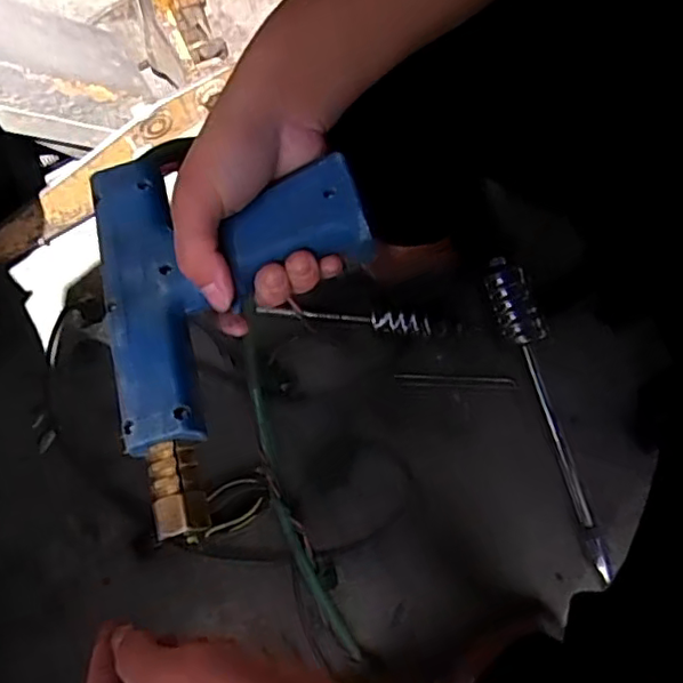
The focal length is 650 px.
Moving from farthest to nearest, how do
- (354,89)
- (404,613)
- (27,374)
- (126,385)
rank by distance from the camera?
1. (27,374)
2. (404,613)
3. (354,89)
4. (126,385)

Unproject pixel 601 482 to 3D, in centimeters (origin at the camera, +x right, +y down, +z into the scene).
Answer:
(33.2, 18.0, 83.9)

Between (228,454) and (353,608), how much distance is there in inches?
9.87

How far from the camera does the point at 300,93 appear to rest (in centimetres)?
35.0

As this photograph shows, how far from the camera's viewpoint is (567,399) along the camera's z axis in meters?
0.868

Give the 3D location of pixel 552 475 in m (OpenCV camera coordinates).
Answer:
(0.273, 0.174, 0.851)

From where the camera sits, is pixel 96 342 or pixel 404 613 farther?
pixel 96 342

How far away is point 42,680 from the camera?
2.723 ft

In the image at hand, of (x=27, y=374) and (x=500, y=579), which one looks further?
(x=27, y=374)

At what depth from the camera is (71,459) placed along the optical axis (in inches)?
34.80

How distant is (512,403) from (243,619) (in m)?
0.446

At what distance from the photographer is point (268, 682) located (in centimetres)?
29.5

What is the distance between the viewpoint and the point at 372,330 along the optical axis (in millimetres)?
884

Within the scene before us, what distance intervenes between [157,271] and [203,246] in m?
0.039

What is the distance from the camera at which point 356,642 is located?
80.1cm

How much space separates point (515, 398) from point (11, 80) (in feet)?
2.372

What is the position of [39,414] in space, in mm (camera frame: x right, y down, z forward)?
(-418, 100, 888)

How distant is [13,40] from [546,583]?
2.934 ft

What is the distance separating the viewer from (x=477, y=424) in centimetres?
87.3

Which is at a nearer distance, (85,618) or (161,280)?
(161,280)

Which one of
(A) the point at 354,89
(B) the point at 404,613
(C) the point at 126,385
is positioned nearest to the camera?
(C) the point at 126,385

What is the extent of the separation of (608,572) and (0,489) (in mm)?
817

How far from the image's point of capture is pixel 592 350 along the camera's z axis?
86.5cm
